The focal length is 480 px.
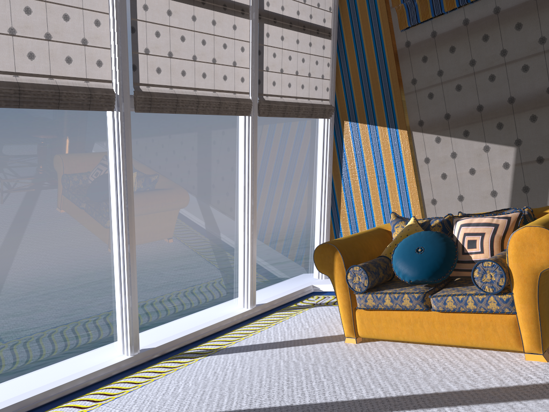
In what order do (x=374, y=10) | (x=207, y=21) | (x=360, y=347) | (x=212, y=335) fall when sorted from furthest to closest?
(x=374, y=10) → (x=212, y=335) → (x=207, y=21) → (x=360, y=347)

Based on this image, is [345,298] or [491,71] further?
[491,71]

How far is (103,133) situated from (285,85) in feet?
74.2

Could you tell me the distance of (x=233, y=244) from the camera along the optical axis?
29117mm

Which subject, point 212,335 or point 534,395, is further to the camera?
point 212,335

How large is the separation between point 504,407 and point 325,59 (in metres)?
4.52

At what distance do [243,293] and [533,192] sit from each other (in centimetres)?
320

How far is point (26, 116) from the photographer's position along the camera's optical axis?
77.6ft

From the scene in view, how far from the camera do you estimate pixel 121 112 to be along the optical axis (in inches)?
152

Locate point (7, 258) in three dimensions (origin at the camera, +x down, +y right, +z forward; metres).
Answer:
(2.22, -12.90, 22.12)

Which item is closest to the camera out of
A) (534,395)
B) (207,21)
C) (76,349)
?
(534,395)

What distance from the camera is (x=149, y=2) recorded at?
3928mm

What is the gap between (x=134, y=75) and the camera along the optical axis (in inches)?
154

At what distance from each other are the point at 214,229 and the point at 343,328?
82.5ft

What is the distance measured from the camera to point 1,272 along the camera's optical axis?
71.9 ft

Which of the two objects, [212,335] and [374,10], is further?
[374,10]

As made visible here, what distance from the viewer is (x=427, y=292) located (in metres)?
3.30

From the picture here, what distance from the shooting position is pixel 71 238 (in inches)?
947

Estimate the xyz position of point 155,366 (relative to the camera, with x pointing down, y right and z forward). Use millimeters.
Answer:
(1327, -1105, 4058)

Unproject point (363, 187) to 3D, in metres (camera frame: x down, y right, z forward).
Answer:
(-0.29, 0.99, 5.94)

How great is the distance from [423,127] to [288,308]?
2.55 metres

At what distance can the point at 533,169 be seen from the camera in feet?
15.4

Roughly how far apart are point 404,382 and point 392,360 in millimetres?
382
